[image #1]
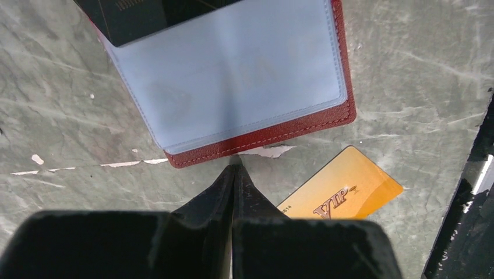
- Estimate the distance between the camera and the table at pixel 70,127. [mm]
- 139 mm
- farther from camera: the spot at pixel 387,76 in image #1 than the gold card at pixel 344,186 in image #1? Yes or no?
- no
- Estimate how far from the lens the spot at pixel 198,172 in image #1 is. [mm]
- 153 mm
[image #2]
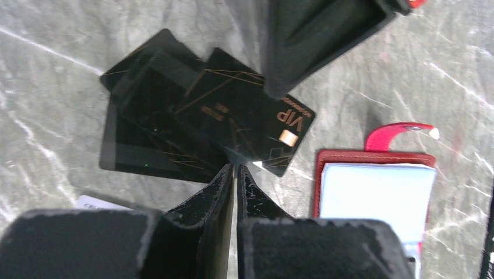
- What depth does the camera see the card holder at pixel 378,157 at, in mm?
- 195 mm
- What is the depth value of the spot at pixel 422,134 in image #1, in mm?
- 139 mm
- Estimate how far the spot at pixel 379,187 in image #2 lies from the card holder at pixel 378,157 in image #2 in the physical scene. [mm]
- 24 mm
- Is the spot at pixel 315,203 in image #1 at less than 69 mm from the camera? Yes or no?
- no
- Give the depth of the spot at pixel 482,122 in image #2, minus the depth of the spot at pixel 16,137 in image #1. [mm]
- 78 mm
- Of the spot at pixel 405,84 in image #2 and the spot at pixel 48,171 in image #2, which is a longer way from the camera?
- the spot at pixel 405,84 in image #2
